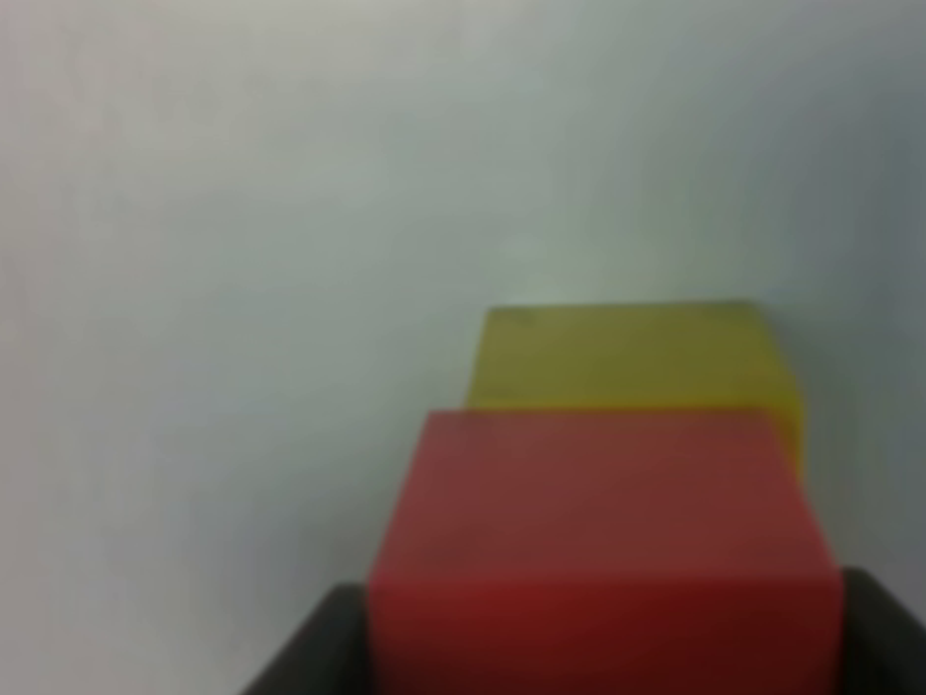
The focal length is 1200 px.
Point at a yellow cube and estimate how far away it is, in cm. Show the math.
Pixel: (632, 366)
Edge pixels: (483, 332), (801, 394)
Size in pixels = sqrt((801 - 483)**2 + (394 - 332)**2) = 324 px
Actual size ~ 4.6 cm
Depth = focal length * actual size / size in pixels = 1200 * 4.6 / 324 = 17.0 cm
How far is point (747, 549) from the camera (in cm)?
11.9
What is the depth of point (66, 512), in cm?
18.1
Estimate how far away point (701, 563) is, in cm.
11.6
